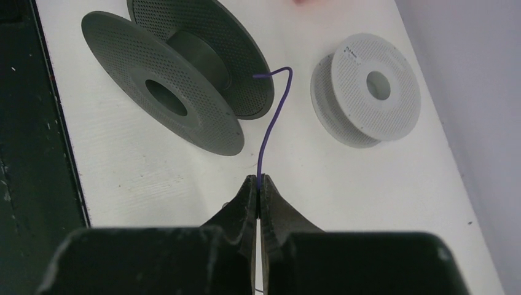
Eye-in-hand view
If the spool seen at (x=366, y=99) were perfectly sharp in this shot, would any blur on the disc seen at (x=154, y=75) come from it being in front of the focus or behind the focus?
Answer: in front of the focus
Suppose we store range-from-camera for the spool and the disc. Which gets the maximum of the two ranges, the spool or the disc?
Answer: the spool
If this photo were mirrored horizontally, would the disc appear to the left or right of the spool?
Answer: right
If you read the photo like a line of Hebrew text, does the disc come after or before the middle?
Answer: after
